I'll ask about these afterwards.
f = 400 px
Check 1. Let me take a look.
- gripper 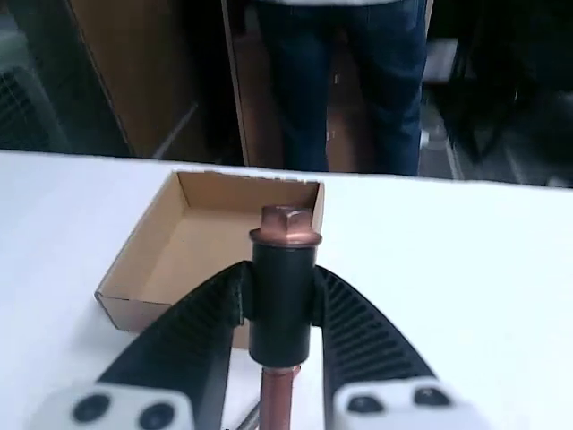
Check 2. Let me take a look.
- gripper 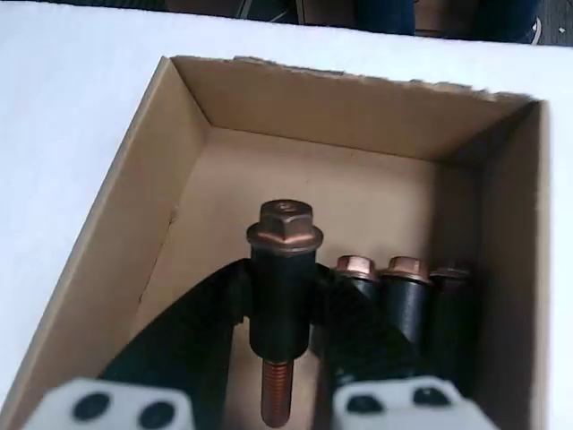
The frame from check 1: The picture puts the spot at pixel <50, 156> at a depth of 53.3 cm.
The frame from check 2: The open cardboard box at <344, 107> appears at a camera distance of 18.9 cm.
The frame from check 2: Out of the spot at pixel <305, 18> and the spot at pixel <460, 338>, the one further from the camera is the spot at pixel <305, 18>.
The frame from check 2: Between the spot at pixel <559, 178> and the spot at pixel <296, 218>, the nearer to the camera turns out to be the spot at pixel <296, 218>.
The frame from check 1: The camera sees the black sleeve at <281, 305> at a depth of 12.9 cm.
